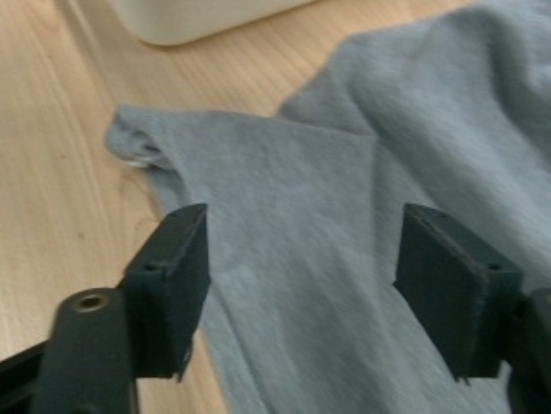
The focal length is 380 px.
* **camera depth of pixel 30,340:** 14.9 centimeters.
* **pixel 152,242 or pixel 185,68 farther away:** Pixel 185,68.
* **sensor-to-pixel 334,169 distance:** 17.1 centimeters.
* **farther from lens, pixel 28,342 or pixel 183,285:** Pixel 28,342.
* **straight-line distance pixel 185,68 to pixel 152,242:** 18.6 centimeters.
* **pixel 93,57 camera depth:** 24.0 centimeters.
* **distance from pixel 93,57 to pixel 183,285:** 22.2 centimeters.
